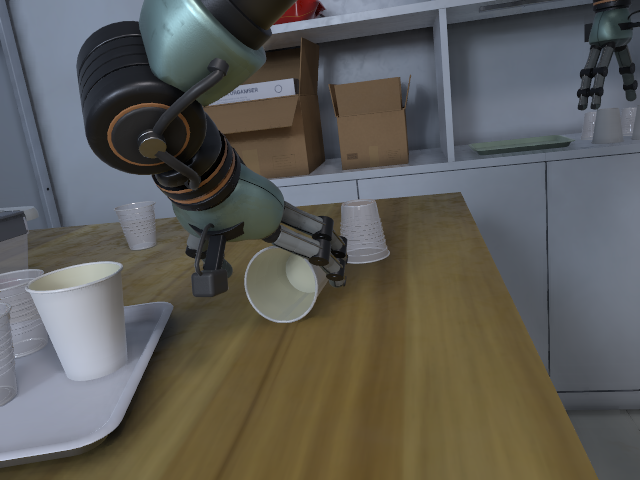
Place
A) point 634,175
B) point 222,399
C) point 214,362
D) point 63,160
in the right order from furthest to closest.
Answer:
point 63,160 → point 634,175 → point 214,362 → point 222,399

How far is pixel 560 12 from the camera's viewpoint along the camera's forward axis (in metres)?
1.666

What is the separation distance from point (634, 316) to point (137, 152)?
154.3 cm

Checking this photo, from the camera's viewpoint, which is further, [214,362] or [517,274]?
[517,274]

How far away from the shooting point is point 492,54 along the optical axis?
68.06 inches

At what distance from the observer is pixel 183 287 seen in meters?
0.699

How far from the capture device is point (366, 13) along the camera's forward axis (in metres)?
1.392

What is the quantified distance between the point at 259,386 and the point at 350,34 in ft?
4.811

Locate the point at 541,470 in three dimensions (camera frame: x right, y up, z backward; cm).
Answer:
(12.3, -12.7, -29.8)

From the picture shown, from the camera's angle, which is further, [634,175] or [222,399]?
[634,175]

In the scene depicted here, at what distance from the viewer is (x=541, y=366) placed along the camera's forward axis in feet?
1.326

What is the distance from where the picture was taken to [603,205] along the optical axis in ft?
4.662

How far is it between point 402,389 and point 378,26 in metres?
1.380

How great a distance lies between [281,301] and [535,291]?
3.703 feet

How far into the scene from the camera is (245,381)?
17.21 inches

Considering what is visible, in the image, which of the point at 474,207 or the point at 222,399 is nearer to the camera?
the point at 222,399

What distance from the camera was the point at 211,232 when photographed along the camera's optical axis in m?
0.412

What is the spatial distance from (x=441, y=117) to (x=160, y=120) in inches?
56.44

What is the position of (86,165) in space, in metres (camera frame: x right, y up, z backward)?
(-0.707, 0.226, -1.634)

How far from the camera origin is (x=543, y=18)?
1.678m

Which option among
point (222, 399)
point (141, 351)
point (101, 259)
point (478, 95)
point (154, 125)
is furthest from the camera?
point (478, 95)

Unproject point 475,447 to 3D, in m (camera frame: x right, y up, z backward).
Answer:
(0.093, -0.125, -0.324)
